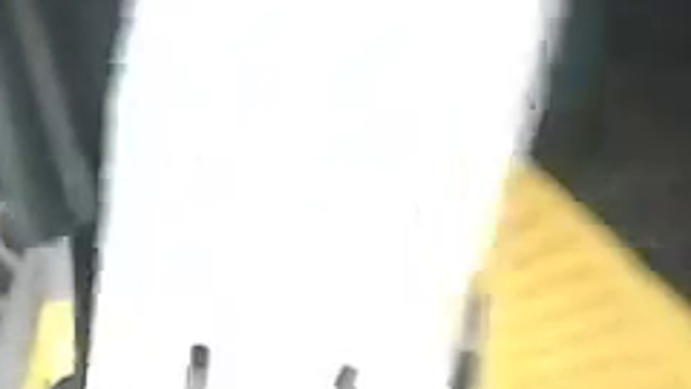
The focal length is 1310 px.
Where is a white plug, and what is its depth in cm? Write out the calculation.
Location: (318, 108)
Edges: (111, 84), (523, 155)
Apparent size = sqrt((523 - 111)**2 + (155 - 84)**2) = 418 px
True size ~ 3.0 cm
Depth = focal length * true size / apparent size = 1310 * 3.0 / 418 = 9.4 cm
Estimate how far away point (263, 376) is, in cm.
10.1
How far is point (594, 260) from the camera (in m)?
0.100
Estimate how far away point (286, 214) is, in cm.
9.5
